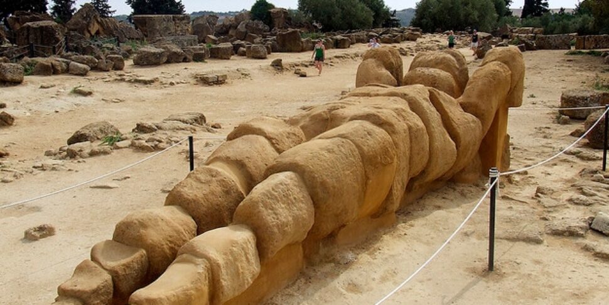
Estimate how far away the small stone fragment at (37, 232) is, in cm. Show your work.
Endpoints: (23, 237), (55, 228)
True size ~ 35.9 cm
Size in pixels = sqrt((55 - 23)**2 + (237 - 228)**2) = 33 px
Focal length ~ 610 px
Distance = focal length * true size / size in pixels = 610 * 35.9 / 33 = 663.6 cm
